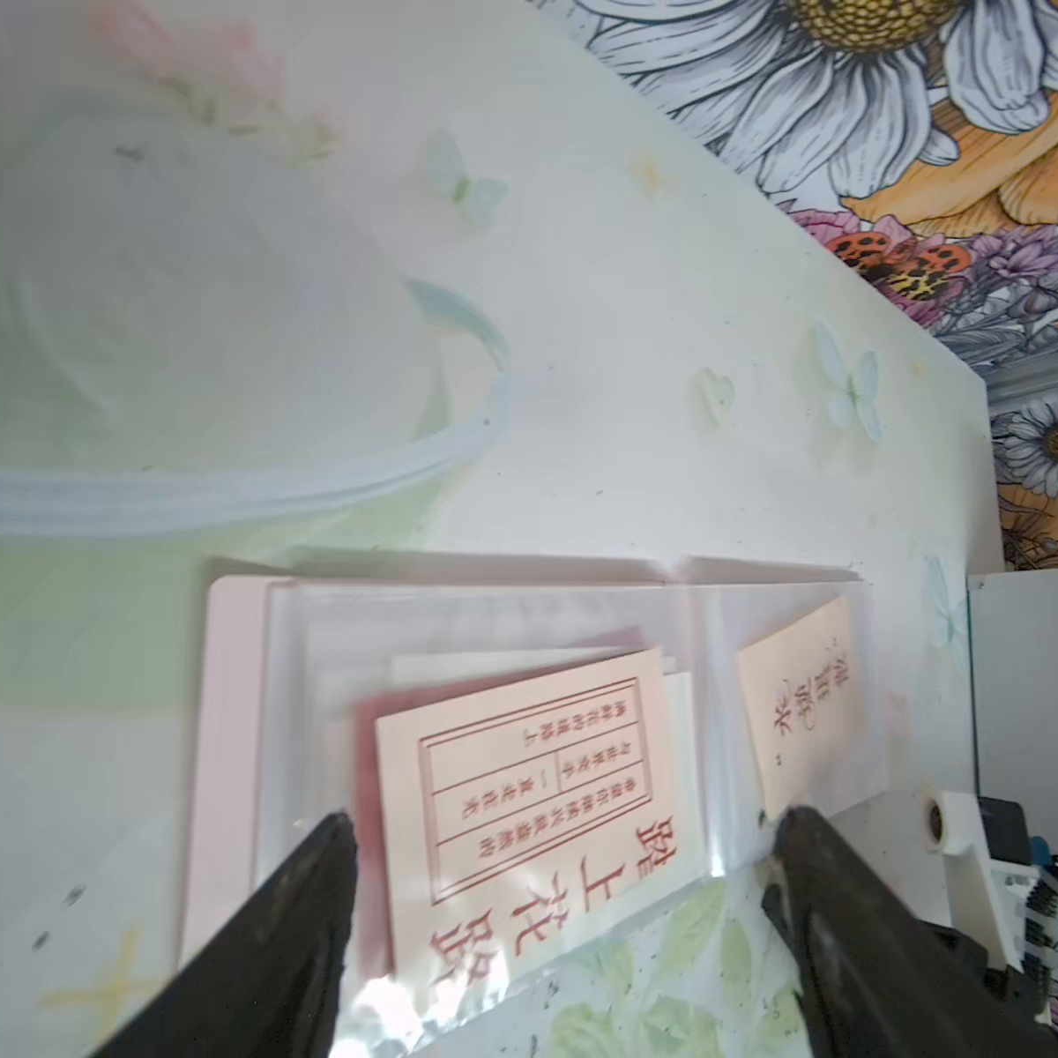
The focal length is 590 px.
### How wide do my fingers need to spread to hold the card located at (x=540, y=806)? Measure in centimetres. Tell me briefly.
The card located at (x=540, y=806) measures 10.8cm across.

